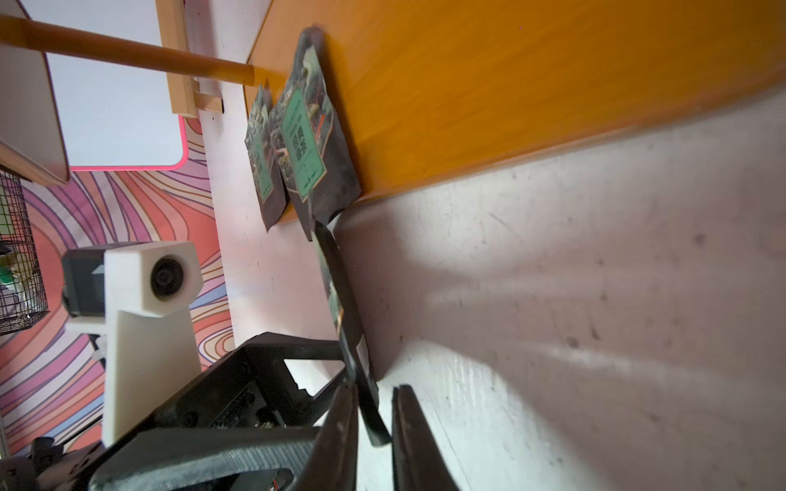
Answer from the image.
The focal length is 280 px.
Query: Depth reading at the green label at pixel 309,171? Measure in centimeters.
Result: 15.5 cm.
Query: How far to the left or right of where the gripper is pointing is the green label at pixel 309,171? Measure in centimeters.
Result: 4.1 cm to the left.
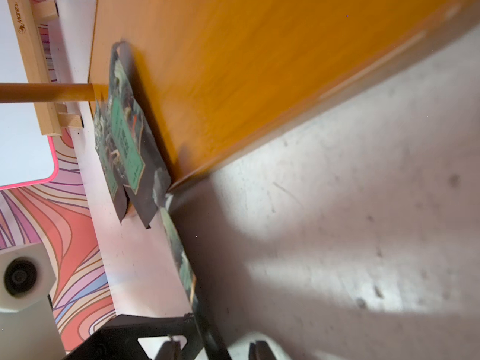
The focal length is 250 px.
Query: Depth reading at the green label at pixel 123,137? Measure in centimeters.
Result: 16.2 cm.
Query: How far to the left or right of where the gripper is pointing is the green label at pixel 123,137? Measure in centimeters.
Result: 6.3 cm to the left.
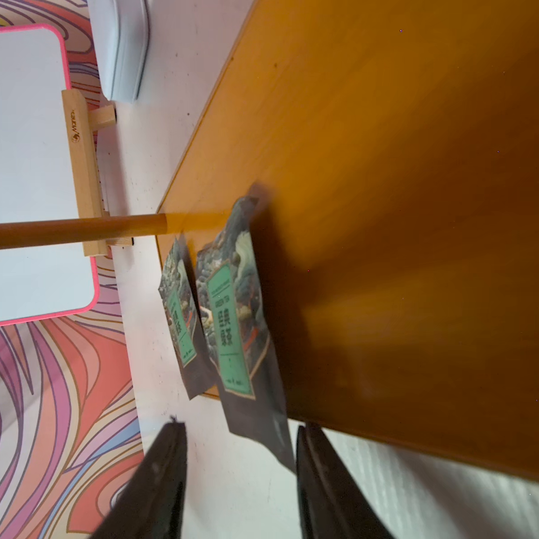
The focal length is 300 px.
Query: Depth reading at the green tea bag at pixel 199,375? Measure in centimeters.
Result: 19.3 cm.
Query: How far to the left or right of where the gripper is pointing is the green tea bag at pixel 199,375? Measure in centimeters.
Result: 3.1 cm to the left.
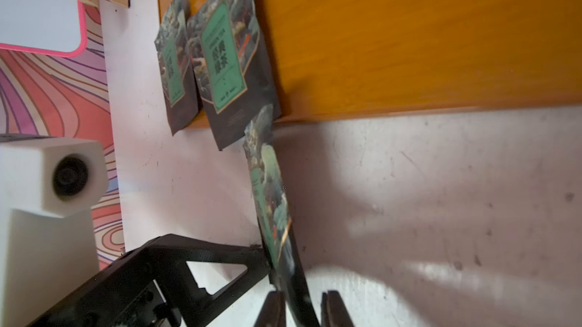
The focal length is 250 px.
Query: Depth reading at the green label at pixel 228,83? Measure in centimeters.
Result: 14.4 cm.
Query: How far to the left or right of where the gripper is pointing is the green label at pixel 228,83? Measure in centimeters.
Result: 4.8 cm to the left.
